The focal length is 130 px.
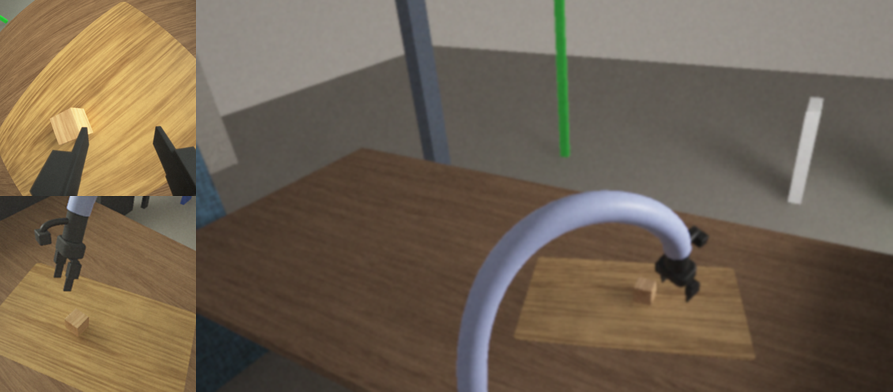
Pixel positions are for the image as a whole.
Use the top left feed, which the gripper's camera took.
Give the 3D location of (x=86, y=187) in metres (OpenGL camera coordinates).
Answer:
(-0.023, -0.158, -0.200)

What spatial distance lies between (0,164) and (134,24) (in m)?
0.49

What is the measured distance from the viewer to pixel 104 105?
0.677ft

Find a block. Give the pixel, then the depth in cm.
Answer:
(70,124), 17.6 cm

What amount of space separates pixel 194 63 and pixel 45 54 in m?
0.28

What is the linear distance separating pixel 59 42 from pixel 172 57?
0.21 m

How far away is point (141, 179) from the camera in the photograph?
0.569 feet

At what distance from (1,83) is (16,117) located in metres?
0.12

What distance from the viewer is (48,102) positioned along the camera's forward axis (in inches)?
9.60

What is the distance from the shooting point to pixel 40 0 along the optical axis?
0.31 metres

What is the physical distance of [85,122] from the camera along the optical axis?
7.76 inches

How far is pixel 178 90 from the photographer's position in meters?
0.17

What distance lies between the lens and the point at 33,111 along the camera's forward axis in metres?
0.26

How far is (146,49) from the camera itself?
19.4 centimetres

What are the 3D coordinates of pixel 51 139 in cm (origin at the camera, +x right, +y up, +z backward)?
(-8.8, -7.8, -23.3)
